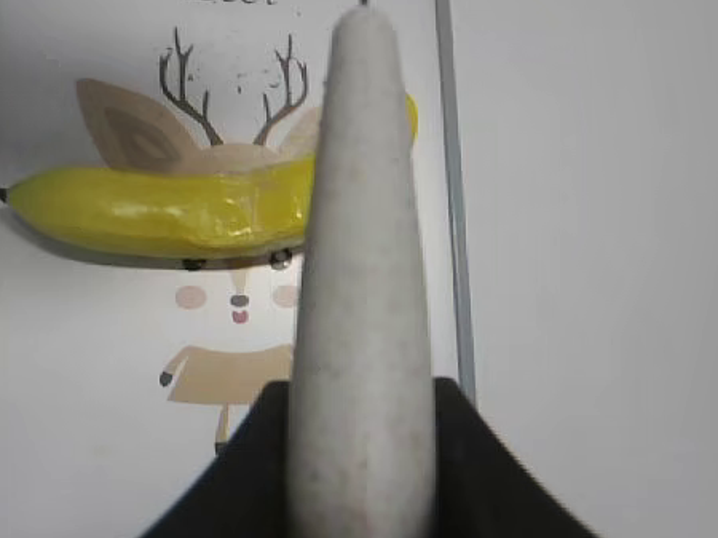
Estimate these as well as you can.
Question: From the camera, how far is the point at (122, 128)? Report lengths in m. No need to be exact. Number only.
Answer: 0.36

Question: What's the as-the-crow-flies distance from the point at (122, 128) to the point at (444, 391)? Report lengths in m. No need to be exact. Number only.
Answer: 0.29

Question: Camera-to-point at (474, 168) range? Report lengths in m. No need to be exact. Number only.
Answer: 0.39

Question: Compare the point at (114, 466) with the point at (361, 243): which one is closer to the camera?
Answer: point at (361, 243)

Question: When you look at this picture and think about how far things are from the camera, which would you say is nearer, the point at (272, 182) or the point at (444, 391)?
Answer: point at (444, 391)

